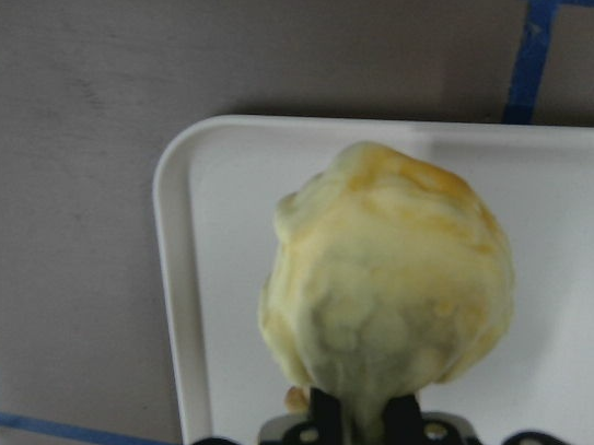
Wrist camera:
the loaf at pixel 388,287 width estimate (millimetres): 76
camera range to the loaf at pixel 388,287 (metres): 0.133
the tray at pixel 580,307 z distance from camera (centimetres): 20.7
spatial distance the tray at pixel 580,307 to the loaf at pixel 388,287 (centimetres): 11.7
